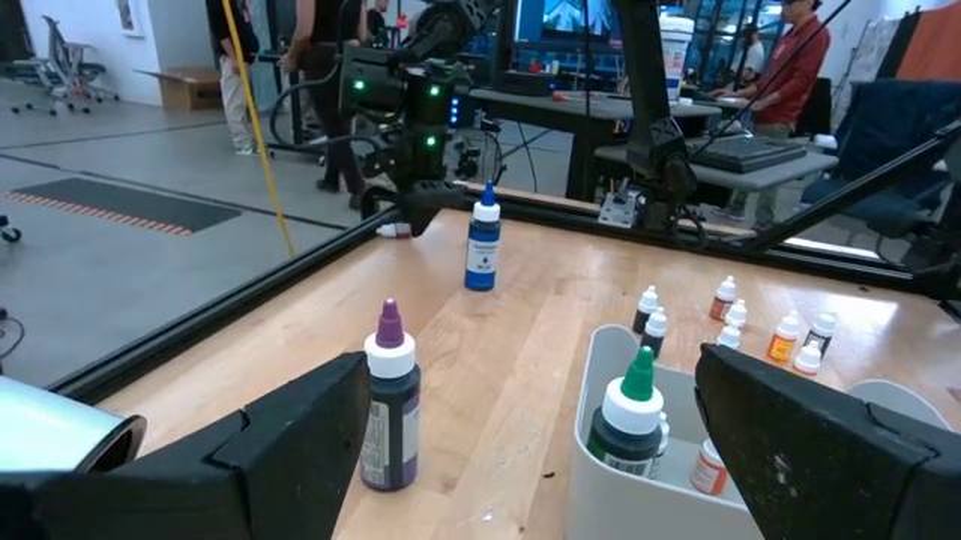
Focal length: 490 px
If the cap at pixel [736, 320] and the small bottle at pixel [392, 437] were lined up directly in front of the lens without changing how far each is from it, which would stay fully visible, the small bottle at pixel [392, 437] or the cap at pixel [736, 320]?
the small bottle
Suppose the cap at pixel [736, 320] gets bumped leftward in the photo. Does that move it toward the centre?
yes
In the camera's view, which way would the small bottle at pixel [392, 437] need to slide to line up with the cap at pixel [736, 320]: right or left?
right
In OpenGL-style texture coordinates with v = 0 at the bottom of the image, which has the greater v, the cap at pixel [736, 320] or the small bottle at pixel [392, 437]?
the cap
If you ran a tape measure from the lens to each object, which of the small bottle at pixel [392, 437] or the cap at pixel [736, 320] would give the smaller reading?
the small bottle
